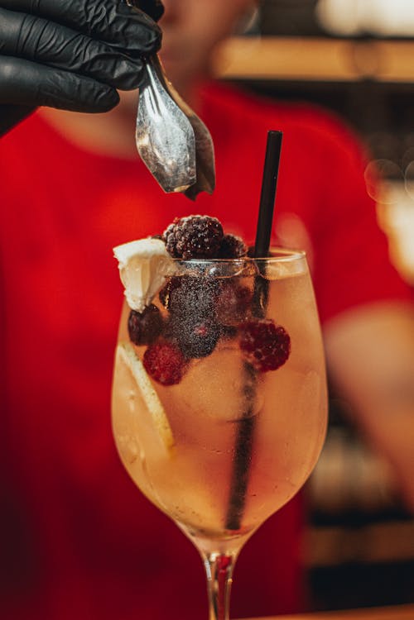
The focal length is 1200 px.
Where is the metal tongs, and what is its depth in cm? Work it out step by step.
Pixel: (172, 137)
Endpoints: (146, 61), (195, 197)
Span in the image = sqrt((195 - 146)^2 + (197 - 61)^2) = 145 px
Real span: about 5.9 cm
Depth = focal length * real span / span in the image = 1200 * 5.9 / 145 = 48.8 cm
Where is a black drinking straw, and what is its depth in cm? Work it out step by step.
Pixel: (258, 310)
Endpoints: (235, 528), (275, 131)
Span in the image = sqrt((275 - 235)^2 + (528 - 131)^2) = 399 px
Real span: about 16.4 cm
Depth = focal length * real span / span in the image = 1200 * 16.4 / 399 = 49.3 cm
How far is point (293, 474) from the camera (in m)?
0.506
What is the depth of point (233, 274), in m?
0.484
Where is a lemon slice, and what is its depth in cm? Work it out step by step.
Pixel: (146, 392)
Endpoints: (122, 342), (171, 450)
Span in the image = sqrt((171 - 122)^2 + (450 - 342)^2) = 119 px
Real span: about 5.0 cm
Depth = focal length * real span / span in the image = 1200 * 5.0 / 119 = 50.4 cm
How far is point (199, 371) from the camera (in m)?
0.488
